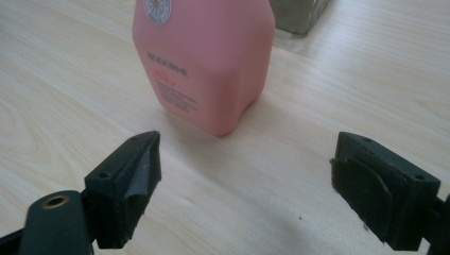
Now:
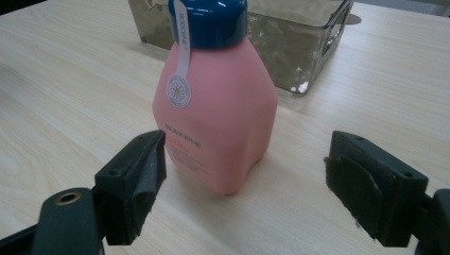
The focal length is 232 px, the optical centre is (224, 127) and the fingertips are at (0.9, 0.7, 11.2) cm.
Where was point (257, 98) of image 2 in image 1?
[250, 16]
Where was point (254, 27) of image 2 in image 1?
out of view
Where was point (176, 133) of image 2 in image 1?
[160, 62]
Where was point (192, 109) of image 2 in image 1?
[174, 27]
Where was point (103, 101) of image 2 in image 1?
[84, 46]
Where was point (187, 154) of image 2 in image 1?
[174, 89]
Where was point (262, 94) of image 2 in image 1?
[257, 13]
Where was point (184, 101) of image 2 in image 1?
[164, 15]
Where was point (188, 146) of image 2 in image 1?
[174, 77]
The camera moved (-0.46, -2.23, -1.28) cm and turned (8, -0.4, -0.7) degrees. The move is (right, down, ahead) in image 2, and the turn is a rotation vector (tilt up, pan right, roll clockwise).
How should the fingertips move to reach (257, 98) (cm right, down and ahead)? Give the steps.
In image 1: (250, 16)
Lens distortion: small
With the camera's turn undone = (250, 16) rotated by (-8, 0.4, 0.7) degrees = (251, 54)
Disparity in y = 54 - 98 = -44 px
Pixels from centre = 54 - 127 = -73 px
Depth = (focal length · move down - pixels from centre · move ahead) / disparity = (232 · (-2.23) - (-73) · (-1.28)) / (-44) = (-517.36 - 93.44) / (-44) = -610.8 / (-44) = 13.9 cm
Right of the camera = (x - centre x) · depth / focal length = (257 - 224) · 13.9 / 232 = 2.0 cm
Down from the camera = (y - centre y) · depth / focal length = (98 - 127) · 13.9 / 232 = -1.7 cm
Offset = (right, down, depth) - fingertips = (2.0, -1.7, 13.9) - (0.9, 0.7, 11.2) = (1.1, -2.4, 2.7) cm
Between the fingers? no
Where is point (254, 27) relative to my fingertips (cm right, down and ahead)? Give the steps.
In image 1: out of view, so can't triangulate
Depth ≈ 22.6 cm
Right of the camera = (x - centre x) · depth / focal length = (254 - 224) · 22.6 / 232 = 2.9 cm
Down from the camera = (y - centre y) · depth / focal length = (27 - 127) · 22.6 / 232 = -9.7 cm
Offset = (right, down, depth) - fingertips = (2.9, -9.7, 22.6) - (0.9, 0.7, 11.2) = (2.0, -10.4, 11.4) cm
Between the fingers? no
